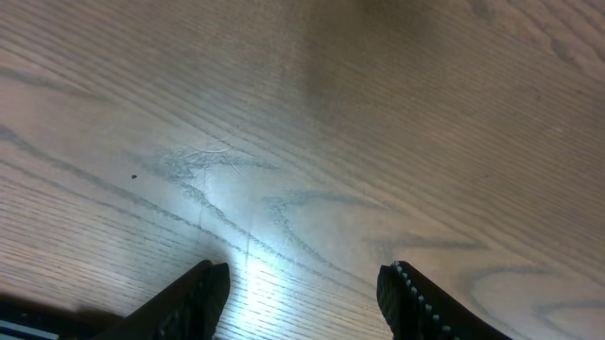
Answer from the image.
Who is nearer to the camera, pixel (420, 297) or pixel (425, 260)?
Answer:
Depth-wise, of pixel (420, 297) and pixel (425, 260), the nearer is pixel (420, 297).
Tell me whether pixel (553, 243) is closer to the camera than pixel (45, 246). Write 1 for yes and 0 for no.
Answer:
0
what depth is pixel (516, 43) at
Answer:
The distance between the lens and pixel (516, 43) is 260 mm.
What is the depth value of pixel (21, 251)?
Answer:
Looking through the camera, pixel (21, 251) is about 265 mm away.
